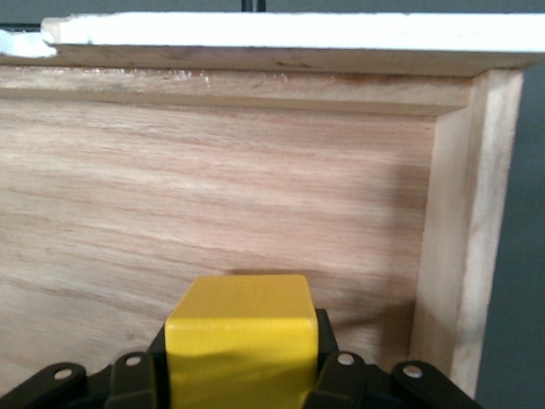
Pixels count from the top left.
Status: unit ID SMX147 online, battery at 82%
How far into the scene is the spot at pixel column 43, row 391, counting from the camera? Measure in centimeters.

Approx. 9.8 centimeters

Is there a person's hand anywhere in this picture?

No, there isn't.

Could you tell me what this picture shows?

A yellow block-like piece with black parts on either side sits in front of a framed, light wooden panel with a bright white strip along the top.

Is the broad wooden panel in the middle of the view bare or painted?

Bare

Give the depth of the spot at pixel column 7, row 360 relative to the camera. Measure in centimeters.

Approx. 22.2 centimeters

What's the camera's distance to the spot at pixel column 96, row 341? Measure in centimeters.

Approx. 21.1 centimeters

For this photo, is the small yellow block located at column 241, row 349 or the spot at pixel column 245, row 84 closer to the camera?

The small yellow block located at column 241, row 349

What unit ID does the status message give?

SMX147

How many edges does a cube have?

Twelve edges

